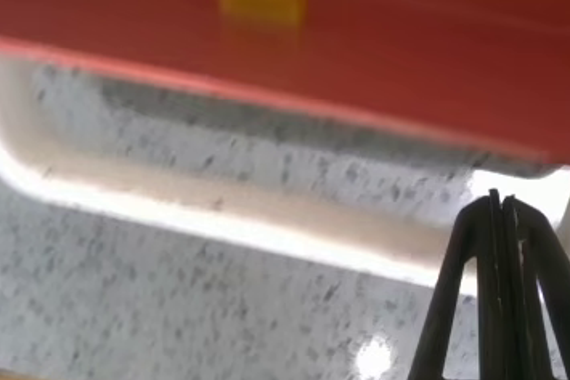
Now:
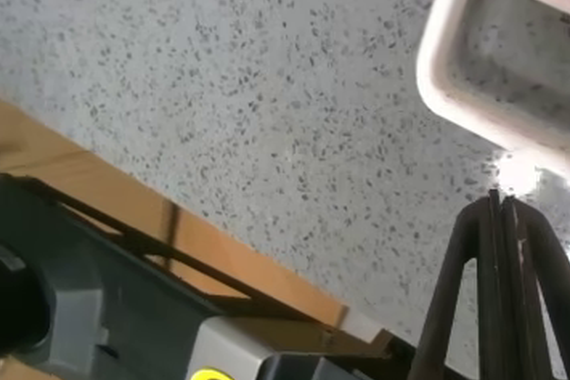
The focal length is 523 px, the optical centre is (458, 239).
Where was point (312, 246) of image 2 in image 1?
[85, 362]
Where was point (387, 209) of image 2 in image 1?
[134, 313]
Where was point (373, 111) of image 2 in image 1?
[59, 220]
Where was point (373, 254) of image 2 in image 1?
[147, 357]
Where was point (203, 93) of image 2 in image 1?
out of view
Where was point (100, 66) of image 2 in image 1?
out of view
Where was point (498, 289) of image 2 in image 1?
on the gripper
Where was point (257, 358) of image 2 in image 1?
out of view
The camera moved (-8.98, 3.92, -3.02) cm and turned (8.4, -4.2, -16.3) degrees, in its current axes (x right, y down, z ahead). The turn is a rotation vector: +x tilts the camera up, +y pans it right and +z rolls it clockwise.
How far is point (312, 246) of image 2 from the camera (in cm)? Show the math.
Match in image 1: (85, 362)
Lens distortion: small
With the camera's turn undone = (85, 362) rotated by (-8.4, 4.2, 16.3) degrees = (100, 332)
Disparity in x = 100 - 312 = -212 px
Pixels from centre = 100 - 458 = -358 px
Depth = (focal length * move right - pixels from centre * move ahead) / disparity = (523 * (-8.98) - (-358) * (-3.02)) / (-212) = (-4696.54 - 1081.16) / (-212) = -5777.7 / (-212) = 27.3 cm
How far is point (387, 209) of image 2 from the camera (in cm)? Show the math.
Match in image 1: (134, 313)
Lens distortion: small
With the camera's turn undone = (134, 313) rotated by (-8.4, 4.2, 16.3) degrees = (161, 300)
Disparity in x = 161 - 387 = -226 px
Pixels from centre = 161 - 458 = -297 px
Depth = (focal length * move right - pixels from centre * move ahead) / disparity = (523 * (-8.98) - (-297) * (-3.02)) / (-226) = (-4696.54 - 896.94) / (-226) = -5593.48 / (-226) = 24.7 cm
